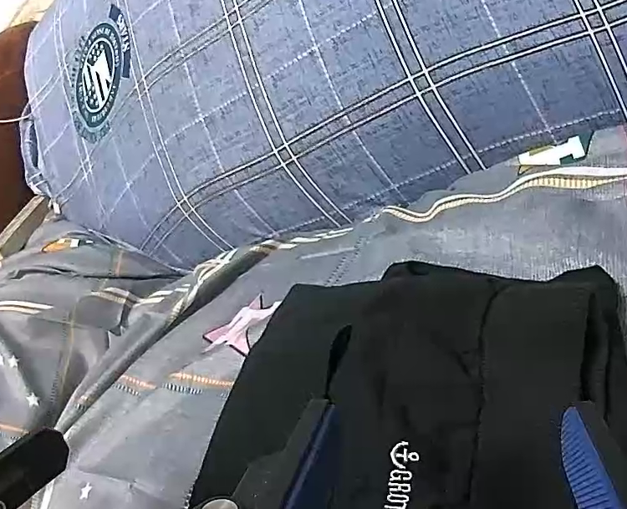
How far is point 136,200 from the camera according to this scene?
24.61 inches

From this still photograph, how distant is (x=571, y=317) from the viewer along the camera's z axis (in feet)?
0.56

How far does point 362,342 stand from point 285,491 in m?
0.12

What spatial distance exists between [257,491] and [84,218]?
694mm

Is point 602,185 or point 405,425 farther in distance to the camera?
point 602,185

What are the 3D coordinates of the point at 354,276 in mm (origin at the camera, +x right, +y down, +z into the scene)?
(30, 16, 375)

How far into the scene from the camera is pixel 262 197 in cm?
54.0

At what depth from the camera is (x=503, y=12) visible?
0.36 m

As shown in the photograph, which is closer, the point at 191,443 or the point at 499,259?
the point at 499,259

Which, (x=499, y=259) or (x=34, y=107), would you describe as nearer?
(x=499, y=259)

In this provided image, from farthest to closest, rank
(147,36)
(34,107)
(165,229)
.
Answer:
1. (34,107)
2. (165,229)
3. (147,36)

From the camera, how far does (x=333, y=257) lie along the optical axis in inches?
16.75

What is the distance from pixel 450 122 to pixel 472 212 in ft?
0.38

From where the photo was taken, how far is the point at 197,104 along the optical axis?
1.760 feet

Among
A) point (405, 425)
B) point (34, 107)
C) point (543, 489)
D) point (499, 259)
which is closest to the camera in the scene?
point (543, 489)

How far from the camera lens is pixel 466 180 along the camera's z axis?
0.42m

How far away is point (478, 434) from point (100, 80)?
62.7 centimetres

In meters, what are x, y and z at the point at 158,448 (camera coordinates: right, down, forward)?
(-0.116, 0.132, 0.338)

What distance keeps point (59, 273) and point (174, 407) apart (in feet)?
1.17

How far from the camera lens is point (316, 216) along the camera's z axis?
0.53m

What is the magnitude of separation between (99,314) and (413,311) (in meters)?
0.49

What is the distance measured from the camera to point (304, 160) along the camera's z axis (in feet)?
1.64

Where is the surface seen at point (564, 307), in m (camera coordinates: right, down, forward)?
(0.092, 0.020, 0.172)
